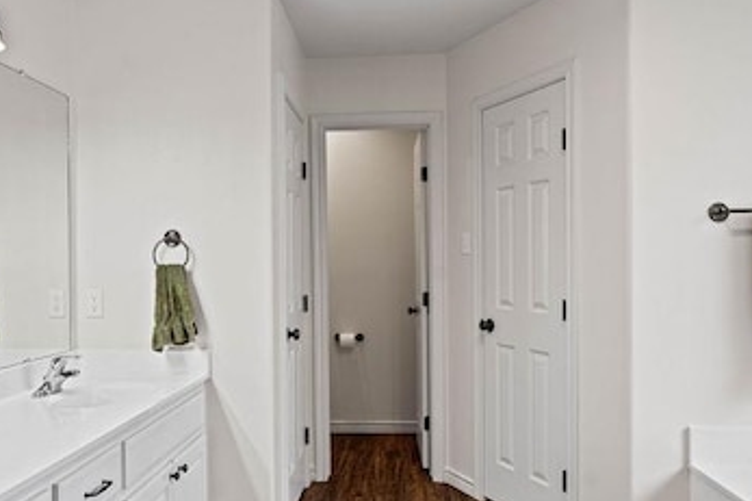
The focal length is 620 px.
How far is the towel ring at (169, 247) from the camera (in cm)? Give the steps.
Edge pixels: (151, 251), (192, 251)
Real size ≈ 16.9 cm
Apparent size = 192 − 151 = 41 px
Depth = focal length × real size / apparent size = 620 × 16.9 / 41 = 255.6 cm
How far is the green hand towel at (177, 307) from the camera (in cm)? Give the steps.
Edge pixels: (174, 263), (174, 346)
Real size ≈ 33.0 cm
Apparent size = 346 − 263 = 83 px
Depth = focal length × real size / apparent size = 620 × 33.0 / 83 = 246.5 cm
